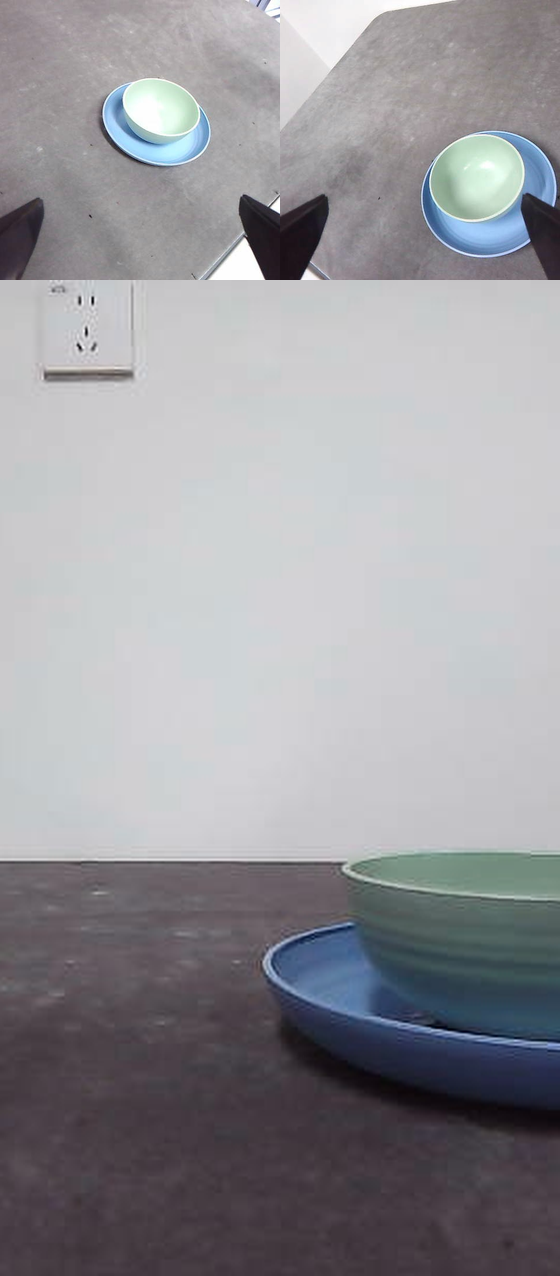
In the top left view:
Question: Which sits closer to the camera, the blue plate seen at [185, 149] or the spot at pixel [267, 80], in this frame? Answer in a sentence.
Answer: Looking at the blue plate seen at [185, 149] and the spot at pixel [267, 80], the camera sits closer to the blue plate seen at [185, 149].

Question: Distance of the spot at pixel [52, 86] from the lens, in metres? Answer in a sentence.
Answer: The spot at pixel [52, 86] sits 0.507 m from the camera.

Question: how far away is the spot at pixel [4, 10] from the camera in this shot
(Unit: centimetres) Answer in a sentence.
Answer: The spot at pixel [4, 10] sits 62.7 cm from the camera.

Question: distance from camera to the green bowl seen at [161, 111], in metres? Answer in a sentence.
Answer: Looking through the camera, the green bowl seen at [161, 111] is about 0.521 m away.

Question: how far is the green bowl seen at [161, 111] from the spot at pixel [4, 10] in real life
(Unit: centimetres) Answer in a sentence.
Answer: The distance of the spot at pixel [4, 10] from the green bowl seen at [161, 111] is about 45.0 cm.

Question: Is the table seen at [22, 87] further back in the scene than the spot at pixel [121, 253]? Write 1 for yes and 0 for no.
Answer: 1

